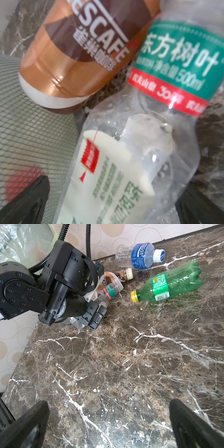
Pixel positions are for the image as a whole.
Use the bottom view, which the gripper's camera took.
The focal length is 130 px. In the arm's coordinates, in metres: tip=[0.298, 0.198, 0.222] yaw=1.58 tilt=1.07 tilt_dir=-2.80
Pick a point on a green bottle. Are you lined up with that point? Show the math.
Green bottle: pixel (172, 280)
Where the gripper would land if lowered straight down: (161, 407)
Gap right in the image: about 0.082 m
Gap up in the image: about 0.236 m
Image right, in the arm's axes = (cos(yaw), sin(yaw)) = (cos(1.58), sin(1.58)) = (-0.009, 1.000)
Image up, in the arm's axes = (-sin(yaw), cos(yaw)) = (-1.000, -0.009)
Move = gap right * image right + gap up * image up = 0.082 * (-0.009, 1.000) + 0.236 * (-1.000, -0.009) = (-0.237, 0.080) m
Goal = tip + move = (0.298, 0.198) + (-0.237, 0.080) = (0.061, 0.278) m
Distance to move = sqrt((-0.237)^2 + 0.080^2) = 0.250 m
Lined up (within 0.02 m)? 0.250 >= 0.02, so no
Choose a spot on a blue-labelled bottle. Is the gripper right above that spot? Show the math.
Blue-labelled bottle: pixel (141, 256)
Where the gripper would land if lowered straight down: (161, 407)
Gap right in the image: about 0.029 m (as if seen from straight overhead; perspective puts the point's pixel left of the landing spot)
Gap up in the image: about 0.365 m
Image right, in the arm's axes = (cos(yaw), sin(yaw)) = (cos(1.58), sin(1.58)) = (-0.009, 1.000)
Image up, in the arm's axes = (-sin(yaw), cos(yaw)) = (-1.000, -0.009)
Move = gap right * image right + gap up * image up = 0.029 * (-0.009, 1.000) + 0.365 * (-1.000, -0.009) = (-0.365, 0.026) m
Goal = tip + move = (0.298, 0.198) + (-0.365, 0.026) = (-0.067, 0.224) m
Distance to move = sqrt((-0.365)^2 + 0.026^2) = 0.366 m
Lined up (within 0.02 m)? 0.366 >= 0.02, so no
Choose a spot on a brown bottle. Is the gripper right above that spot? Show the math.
Brown bottle: pixel (120, 274)
Where the gripper would land if lowered straight down: (161, 407)
Gap right in the image: about -0.046 m
Gap up in the image: about 0.358 m
Image right, in the arm's axes = (cos(yaw), sin(yaw)) = (cos(1.58), sin(1.58)) = (-0.009, 1.000)
Image up, in the arm's axes = (-sin(yaw), cos(yaw)) = (-1.000, -0.009)
Move = gap right * image right + gap up * image up = -0.046 * (-0.009, 1.000) + 0.358 * (-1.000, -0.009) = (-0.358, -0.049) m
Goal = tip + move = (0.298, 0.198) + (-0.358, -0.049) = (-0.060, 0.149) m
Distance to move = sqrt((-0.358)^2 + (-0.049)^2) = 0.361 m
Lined up (within 0.02 m)? 0.361 >= 0.02, so no
